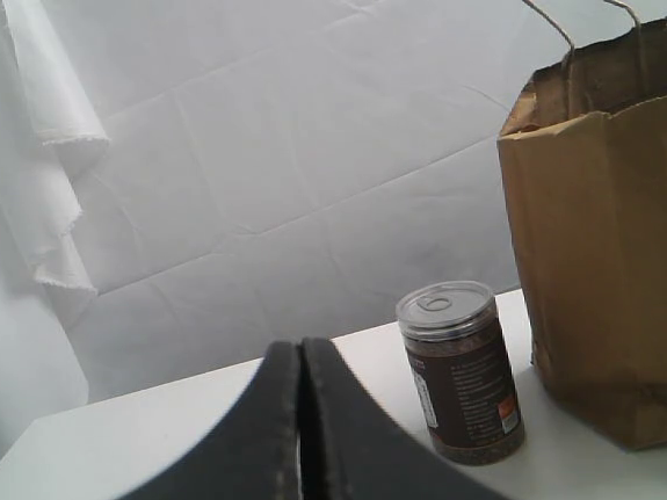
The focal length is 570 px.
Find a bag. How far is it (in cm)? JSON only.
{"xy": [594, 244], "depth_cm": 34.3}
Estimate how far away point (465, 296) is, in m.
0.406
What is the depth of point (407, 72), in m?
0.771
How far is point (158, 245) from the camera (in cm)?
86.3
